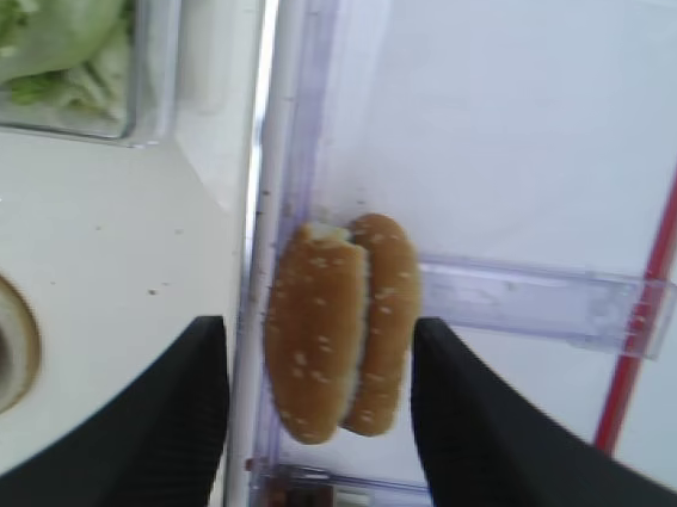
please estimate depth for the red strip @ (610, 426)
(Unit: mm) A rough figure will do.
about 291 mm
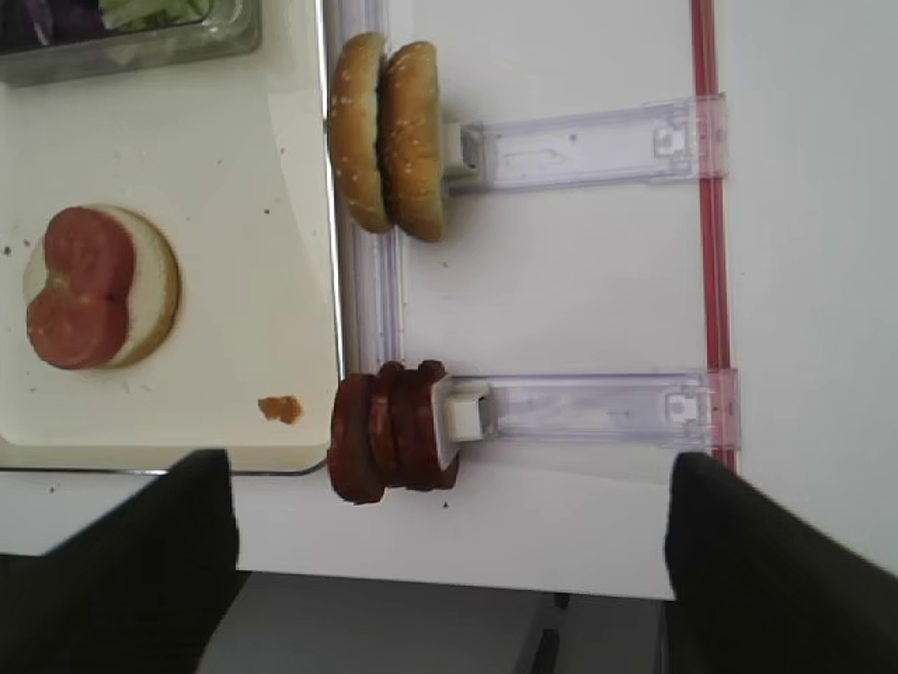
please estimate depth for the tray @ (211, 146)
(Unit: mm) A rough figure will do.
about 387 mm
